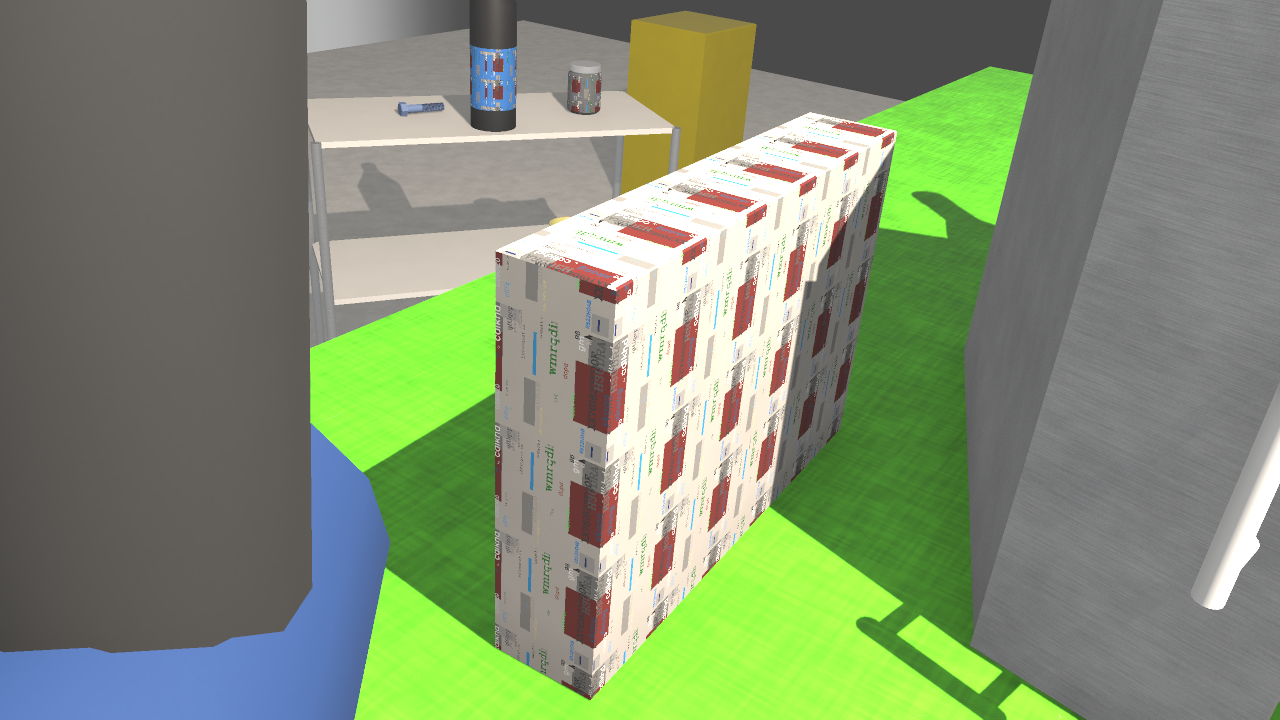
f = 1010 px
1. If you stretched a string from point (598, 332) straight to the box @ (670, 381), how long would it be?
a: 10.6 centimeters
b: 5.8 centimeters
b
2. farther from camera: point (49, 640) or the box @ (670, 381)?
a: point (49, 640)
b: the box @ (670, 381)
b
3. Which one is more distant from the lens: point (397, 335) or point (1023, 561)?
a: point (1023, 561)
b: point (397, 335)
b
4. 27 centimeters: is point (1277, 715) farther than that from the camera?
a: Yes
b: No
a
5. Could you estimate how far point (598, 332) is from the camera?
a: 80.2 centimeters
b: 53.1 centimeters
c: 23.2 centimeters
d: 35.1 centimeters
d
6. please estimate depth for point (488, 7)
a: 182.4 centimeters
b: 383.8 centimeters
a
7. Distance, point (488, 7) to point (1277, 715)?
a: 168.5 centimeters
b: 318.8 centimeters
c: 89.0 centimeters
a
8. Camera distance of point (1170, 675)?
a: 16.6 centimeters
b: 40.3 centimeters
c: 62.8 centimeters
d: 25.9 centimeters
b
